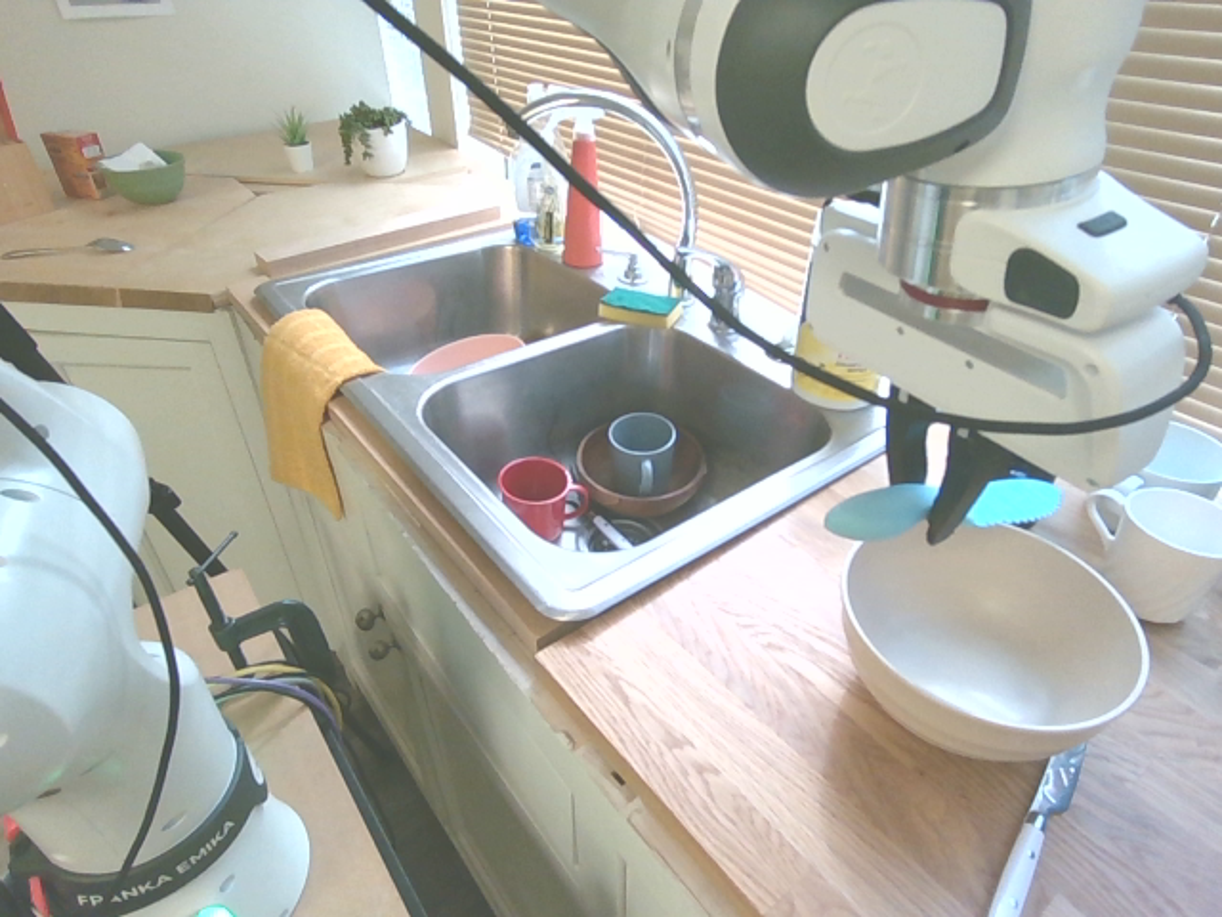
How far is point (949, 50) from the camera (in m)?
0.24
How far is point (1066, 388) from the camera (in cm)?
31.9
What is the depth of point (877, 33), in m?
0.24
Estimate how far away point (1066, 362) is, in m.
0.32
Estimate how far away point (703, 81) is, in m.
0.27
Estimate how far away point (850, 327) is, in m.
0.43
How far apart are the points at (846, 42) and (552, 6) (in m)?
0.15
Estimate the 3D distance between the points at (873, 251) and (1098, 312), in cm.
13.2
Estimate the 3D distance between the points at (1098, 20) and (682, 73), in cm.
14.6
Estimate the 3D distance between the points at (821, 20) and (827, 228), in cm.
19.3
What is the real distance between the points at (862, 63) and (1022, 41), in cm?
5.8
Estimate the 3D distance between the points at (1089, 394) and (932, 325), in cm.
8.6
